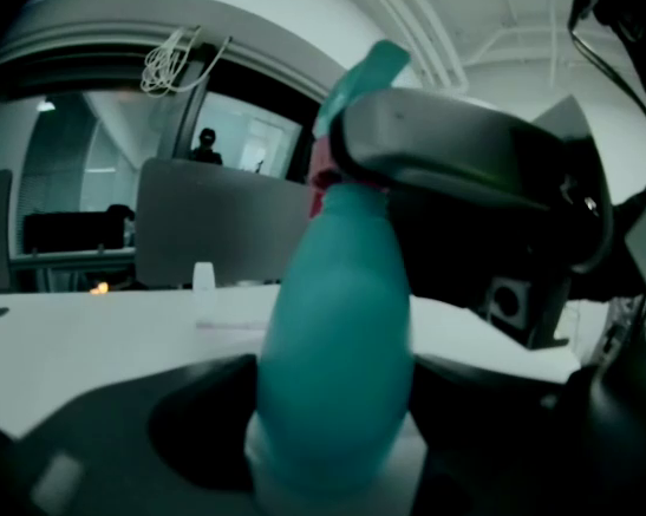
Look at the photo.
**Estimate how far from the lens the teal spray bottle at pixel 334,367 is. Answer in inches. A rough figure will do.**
2 in

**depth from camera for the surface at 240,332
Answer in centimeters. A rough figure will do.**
20 cm

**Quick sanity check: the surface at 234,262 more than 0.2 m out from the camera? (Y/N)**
Y

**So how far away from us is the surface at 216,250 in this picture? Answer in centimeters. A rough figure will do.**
33 cm

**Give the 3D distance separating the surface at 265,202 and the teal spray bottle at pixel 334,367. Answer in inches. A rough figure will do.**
15 in

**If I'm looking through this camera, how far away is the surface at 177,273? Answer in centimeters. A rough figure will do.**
29 cm

